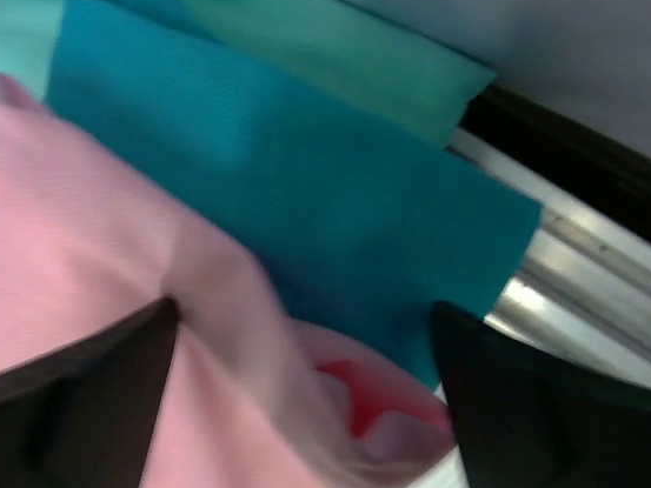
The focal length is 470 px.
i need the depth for the spot at (2, 131)
No need to be exact.
Answer:
5 inches.
Which of the spot at (290, 416) and the spot at (211, 125) is at the greater distance from the camera?
Answer:
The spot at (211, 125).
Say whether the spot at (54, 194) is located less than 3 inches from the camera that shot this. (Y/N)
Answer:
N.
How far away from the viewer does the spot at (409, 334) sit? No need to be exact.
Answer:
6 inches.
